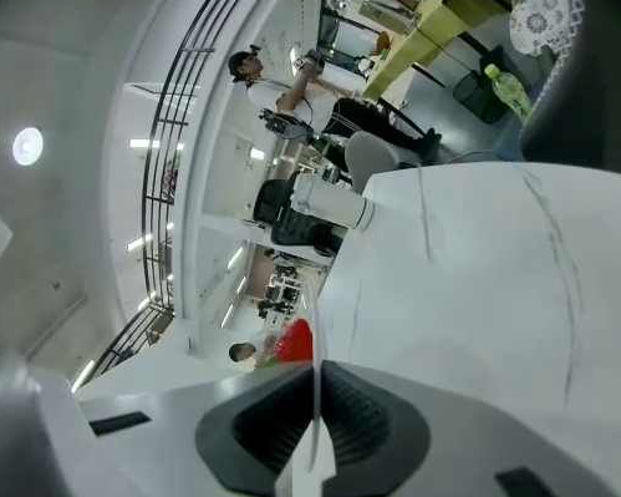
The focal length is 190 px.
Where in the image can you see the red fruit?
(296, 340)

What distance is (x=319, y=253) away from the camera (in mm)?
2952

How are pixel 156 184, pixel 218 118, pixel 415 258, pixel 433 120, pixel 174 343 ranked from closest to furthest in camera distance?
pixel 415 258, pixel 433 120, pixel 218 118, pixel 156 184, pixel 174 343

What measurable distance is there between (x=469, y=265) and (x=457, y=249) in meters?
0.026

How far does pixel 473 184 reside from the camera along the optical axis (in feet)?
0.541

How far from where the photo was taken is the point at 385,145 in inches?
28.82

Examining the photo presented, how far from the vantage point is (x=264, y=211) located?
1.169m

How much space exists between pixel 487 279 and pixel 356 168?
0.969 meters

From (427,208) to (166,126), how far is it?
157.96 inches

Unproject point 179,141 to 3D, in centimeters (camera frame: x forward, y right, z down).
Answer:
(264.4, -217.9, -183.7)

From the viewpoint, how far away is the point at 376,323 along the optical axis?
264 millimetres

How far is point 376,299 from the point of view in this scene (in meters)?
0.290

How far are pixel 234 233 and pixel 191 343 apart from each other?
10.762 feet

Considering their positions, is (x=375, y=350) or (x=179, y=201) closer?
(x=375, y=350)

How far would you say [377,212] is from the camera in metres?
0.398

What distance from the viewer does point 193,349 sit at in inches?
155.17

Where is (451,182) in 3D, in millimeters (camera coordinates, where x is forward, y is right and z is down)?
(202, 177, -88)

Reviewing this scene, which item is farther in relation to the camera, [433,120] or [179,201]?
[179,201]
